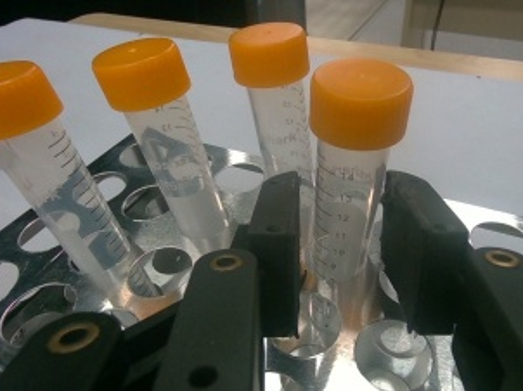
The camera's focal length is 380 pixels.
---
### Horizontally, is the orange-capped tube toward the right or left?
Right.

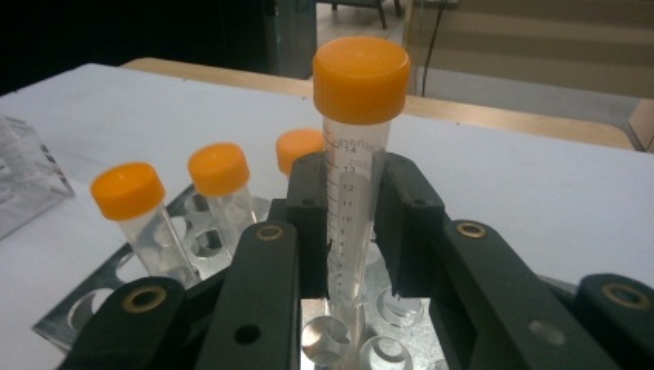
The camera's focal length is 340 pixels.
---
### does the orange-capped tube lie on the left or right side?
Left.

